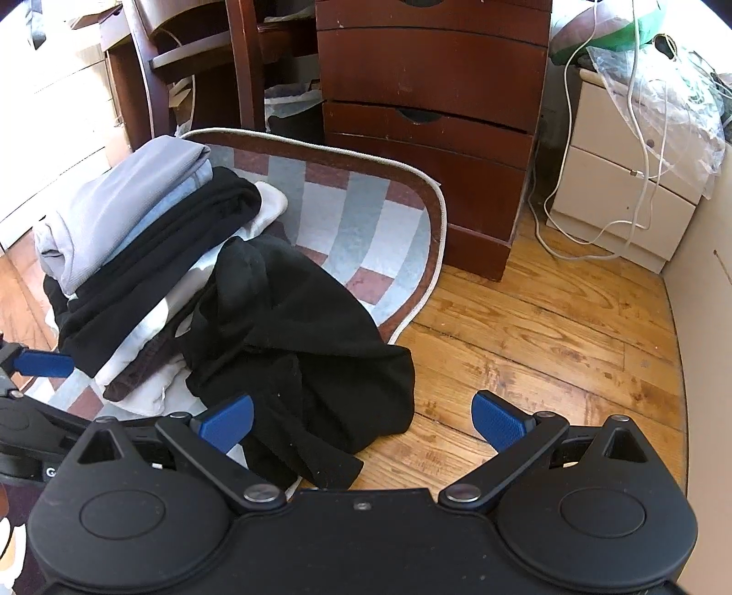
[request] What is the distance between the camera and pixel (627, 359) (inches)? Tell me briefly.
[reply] Pixel (627, 359) has a depth from the camera of 17.2 in.
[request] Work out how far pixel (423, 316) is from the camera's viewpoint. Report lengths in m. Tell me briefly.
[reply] The estimated depth of pixel (423, 316) from the camera is 0.510 m.
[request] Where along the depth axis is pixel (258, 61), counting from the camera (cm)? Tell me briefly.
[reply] Measured from the camera, pixel (258, 61) is 43.5 cm away.
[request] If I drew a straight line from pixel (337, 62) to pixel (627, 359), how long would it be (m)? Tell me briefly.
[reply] The direct distance between pixel (337, 62) and pixel (627, 359) works out to 0.680 m.
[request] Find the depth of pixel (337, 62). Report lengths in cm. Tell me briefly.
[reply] Relative to the camera, pixel (337, 62) sits at a depth of 43.2 cm.
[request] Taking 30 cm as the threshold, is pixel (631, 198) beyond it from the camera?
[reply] yep
